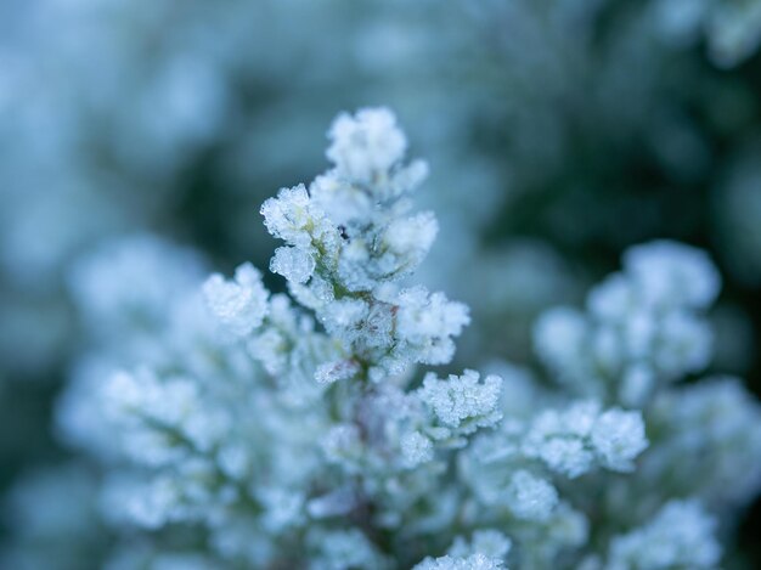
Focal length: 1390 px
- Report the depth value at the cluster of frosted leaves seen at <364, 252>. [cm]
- About 12.5 centimeters
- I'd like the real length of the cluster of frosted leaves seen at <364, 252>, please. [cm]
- About 2.4 centimeters
